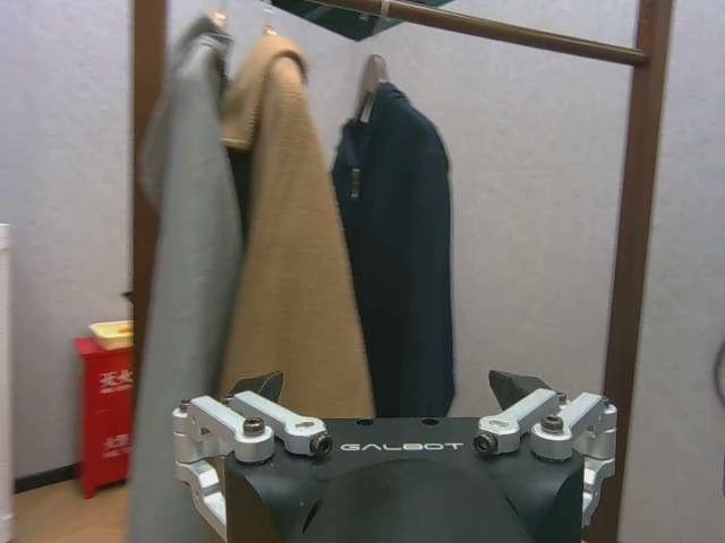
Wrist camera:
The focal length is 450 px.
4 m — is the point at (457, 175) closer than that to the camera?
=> Yep.
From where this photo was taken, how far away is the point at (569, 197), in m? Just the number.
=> 1.66
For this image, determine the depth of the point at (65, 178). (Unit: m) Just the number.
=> 1.72
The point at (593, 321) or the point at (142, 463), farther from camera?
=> point at (593, 321)
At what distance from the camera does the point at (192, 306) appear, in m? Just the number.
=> 0.37
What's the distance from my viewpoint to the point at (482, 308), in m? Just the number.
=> 1.95
